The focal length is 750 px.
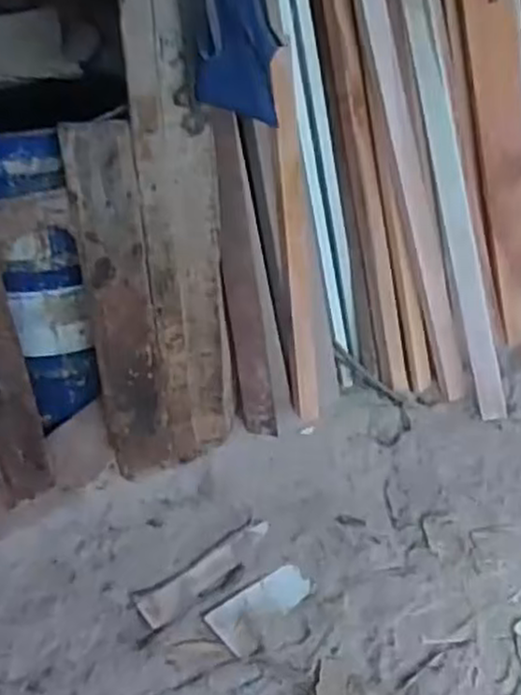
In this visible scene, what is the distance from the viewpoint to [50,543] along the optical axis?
176.5 cm

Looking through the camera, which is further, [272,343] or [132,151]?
[272,343]

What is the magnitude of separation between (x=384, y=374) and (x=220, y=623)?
91.0 centimetres

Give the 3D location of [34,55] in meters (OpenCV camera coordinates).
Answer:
(-0.463, -0.593, 1.551)

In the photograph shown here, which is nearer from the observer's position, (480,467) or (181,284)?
(181,284)

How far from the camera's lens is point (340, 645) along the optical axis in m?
1.649

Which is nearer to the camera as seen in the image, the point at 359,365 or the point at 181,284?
the point at 181,284

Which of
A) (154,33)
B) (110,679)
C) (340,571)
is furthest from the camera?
(340,571)

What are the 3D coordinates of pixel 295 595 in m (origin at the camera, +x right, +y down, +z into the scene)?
(0.082, 0.584, 1.725)

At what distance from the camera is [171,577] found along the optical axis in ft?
5.710

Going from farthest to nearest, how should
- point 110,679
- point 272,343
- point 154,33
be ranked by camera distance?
point 272,343 → point 110,679 → point 154,33

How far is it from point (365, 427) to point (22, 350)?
1.002 metres

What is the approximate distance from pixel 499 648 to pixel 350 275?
41.74 inches

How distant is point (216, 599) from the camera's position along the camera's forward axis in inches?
67.21

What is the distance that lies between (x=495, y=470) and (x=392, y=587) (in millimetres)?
507

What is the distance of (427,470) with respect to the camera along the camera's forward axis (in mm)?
2047

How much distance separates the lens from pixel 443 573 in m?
1.782

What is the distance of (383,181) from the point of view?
2.085 m

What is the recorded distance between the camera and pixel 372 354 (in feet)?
7.298

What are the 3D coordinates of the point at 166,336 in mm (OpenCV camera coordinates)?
(-212, -24, 1685)

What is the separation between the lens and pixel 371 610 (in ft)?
5.598

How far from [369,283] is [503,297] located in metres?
0.465

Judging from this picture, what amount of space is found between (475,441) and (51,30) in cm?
149.1
